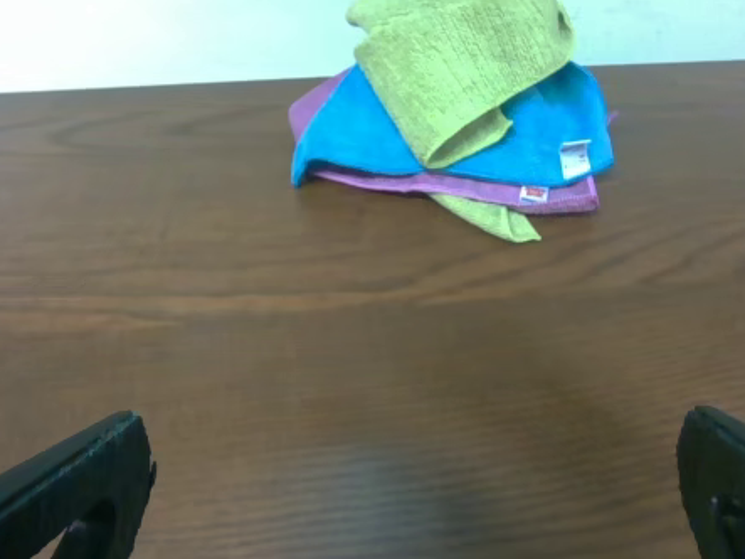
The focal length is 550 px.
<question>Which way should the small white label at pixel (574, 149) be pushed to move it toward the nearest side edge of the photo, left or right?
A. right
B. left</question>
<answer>A</answer>
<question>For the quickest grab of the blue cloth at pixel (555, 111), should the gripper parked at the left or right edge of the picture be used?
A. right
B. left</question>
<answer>A</answer>
